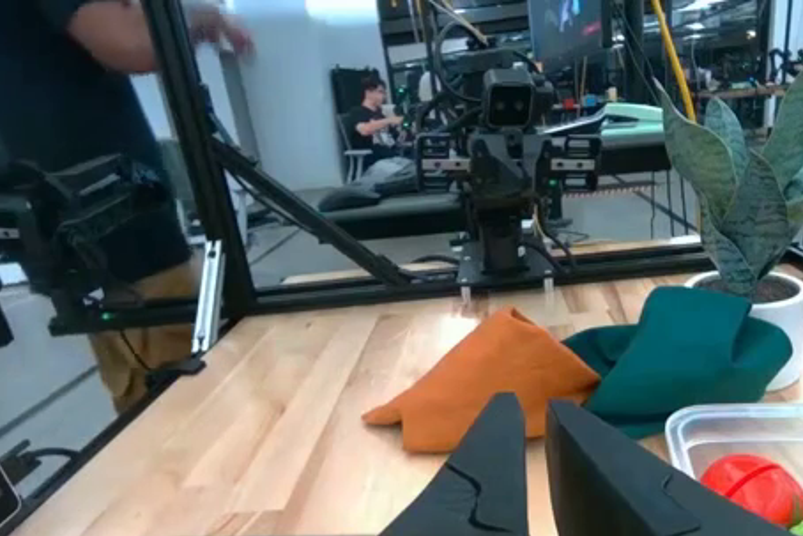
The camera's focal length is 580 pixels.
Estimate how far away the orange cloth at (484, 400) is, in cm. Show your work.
Actual span ≈ 13.0 cm
Endpoints: (421, 450), (559, 342)
Span in pixels = √((559 − 421)² + (450 − 342)²) = 175 px
Depth = focal length × actual span ÷ span in pixels = 580 × 13.0 ÷ 175 = 43.1 cm
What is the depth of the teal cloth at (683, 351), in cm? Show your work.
Actual span ≈ 12.3 cm
Endpoints: (602, 378), (770, 324)
Span in pixels = √((770 − 602)² + (378 − 324)²) = 176 px
Depth = focal length × actual span ÷ span in pixels = 580 × 12.3 ÷ 176 = 40.5 cm
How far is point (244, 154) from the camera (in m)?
0.72
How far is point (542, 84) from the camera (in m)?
0.58
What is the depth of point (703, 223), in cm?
45.6
